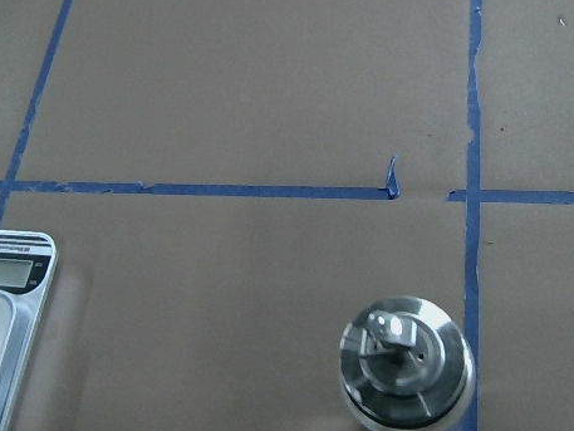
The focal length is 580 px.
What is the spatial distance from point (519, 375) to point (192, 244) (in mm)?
255

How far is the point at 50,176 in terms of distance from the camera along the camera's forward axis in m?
0.52

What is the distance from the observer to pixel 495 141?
1.447ft

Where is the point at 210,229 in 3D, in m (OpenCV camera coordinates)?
(-0.060, 0.011, 0.461)

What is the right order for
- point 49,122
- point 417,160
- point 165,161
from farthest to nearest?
point 49,122 → point 165,161 → point 417,160

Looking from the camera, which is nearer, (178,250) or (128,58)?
(178,250)

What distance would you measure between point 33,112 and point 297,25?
25.6cm

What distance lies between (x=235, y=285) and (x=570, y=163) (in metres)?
0.27

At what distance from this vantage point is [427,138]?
454mm

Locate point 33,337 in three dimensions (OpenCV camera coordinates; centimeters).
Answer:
(-18.8, 9.1, 43.9)

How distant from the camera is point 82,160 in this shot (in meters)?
0.52

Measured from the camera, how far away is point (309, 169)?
465 millimetres

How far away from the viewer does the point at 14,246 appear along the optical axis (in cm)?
46.7

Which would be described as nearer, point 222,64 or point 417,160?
point 417,160

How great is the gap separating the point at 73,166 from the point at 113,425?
0.23 m

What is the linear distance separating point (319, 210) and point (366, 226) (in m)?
0.04

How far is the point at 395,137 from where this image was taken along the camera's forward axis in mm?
460

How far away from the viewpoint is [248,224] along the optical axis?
1.496 feet

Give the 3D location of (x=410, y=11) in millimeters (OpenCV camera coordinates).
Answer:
(108, -179, 508)

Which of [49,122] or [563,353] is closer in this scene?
[563,353]

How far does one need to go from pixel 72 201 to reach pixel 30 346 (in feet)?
0.41

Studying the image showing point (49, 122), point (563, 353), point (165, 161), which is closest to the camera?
point (563, 353)

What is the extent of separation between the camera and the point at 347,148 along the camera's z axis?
46.6 cm
